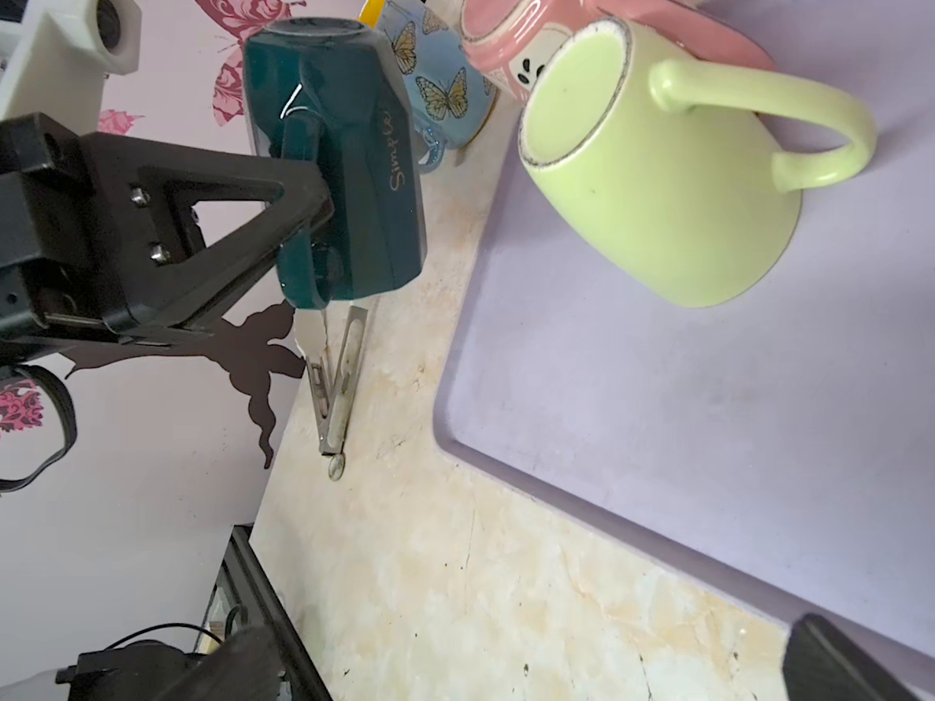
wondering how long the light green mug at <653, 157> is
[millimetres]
118

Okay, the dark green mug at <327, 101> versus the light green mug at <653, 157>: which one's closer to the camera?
light green mug

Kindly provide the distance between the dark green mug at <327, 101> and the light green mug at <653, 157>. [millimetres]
141

